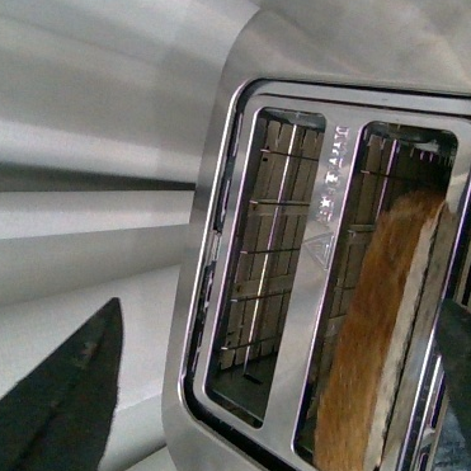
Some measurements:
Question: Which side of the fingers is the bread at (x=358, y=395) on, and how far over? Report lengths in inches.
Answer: 1.6 inches right

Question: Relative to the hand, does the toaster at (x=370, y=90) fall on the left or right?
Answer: right

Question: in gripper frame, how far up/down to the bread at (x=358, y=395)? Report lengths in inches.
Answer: 3.5 inches down

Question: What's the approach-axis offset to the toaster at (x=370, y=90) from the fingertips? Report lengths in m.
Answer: 0.109 metres

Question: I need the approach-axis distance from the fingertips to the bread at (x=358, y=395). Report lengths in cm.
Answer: 5.1 centimetres

